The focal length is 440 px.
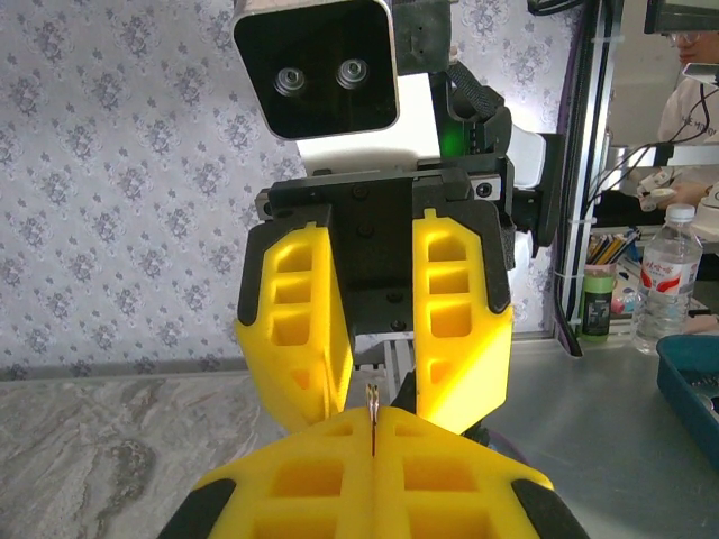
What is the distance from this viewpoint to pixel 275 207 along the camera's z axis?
15.6cm

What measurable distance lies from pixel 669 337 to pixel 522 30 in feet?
1.493

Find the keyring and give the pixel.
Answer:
(372, 402)

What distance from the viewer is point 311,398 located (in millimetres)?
106

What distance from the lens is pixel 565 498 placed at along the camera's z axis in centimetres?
45.5

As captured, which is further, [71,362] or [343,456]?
[71,362]

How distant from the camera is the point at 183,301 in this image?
0.732 metres

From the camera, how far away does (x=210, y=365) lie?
30.57 inches

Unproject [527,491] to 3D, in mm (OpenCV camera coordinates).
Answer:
(23, 31, 61)

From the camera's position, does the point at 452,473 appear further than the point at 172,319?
No

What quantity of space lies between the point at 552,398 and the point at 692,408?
0.156m

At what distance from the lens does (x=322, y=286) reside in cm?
12.5

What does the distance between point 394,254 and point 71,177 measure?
0.676m

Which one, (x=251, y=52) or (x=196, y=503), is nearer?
(x=196, y=503)

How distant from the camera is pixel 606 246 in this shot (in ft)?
2.293

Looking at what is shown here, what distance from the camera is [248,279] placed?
130 mm

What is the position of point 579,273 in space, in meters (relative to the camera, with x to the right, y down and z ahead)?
(0.332, 0.005, 0.680)

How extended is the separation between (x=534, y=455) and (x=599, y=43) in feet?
1.705
